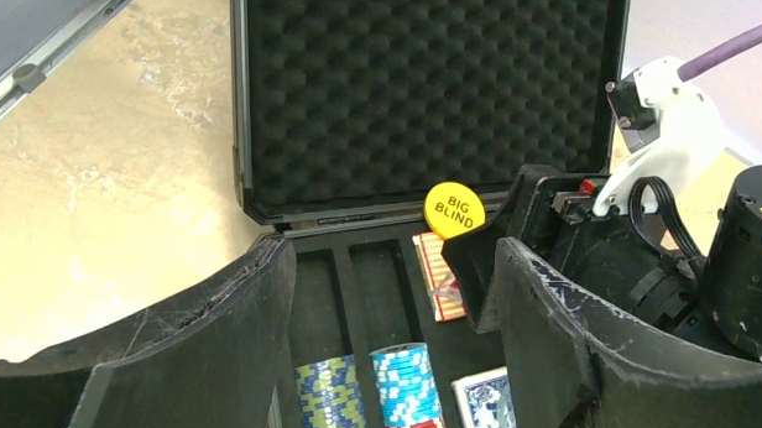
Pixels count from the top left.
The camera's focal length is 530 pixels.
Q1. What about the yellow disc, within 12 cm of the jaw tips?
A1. no

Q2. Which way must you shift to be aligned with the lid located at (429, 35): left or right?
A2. right

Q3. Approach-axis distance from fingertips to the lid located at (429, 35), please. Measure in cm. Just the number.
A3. 26.9

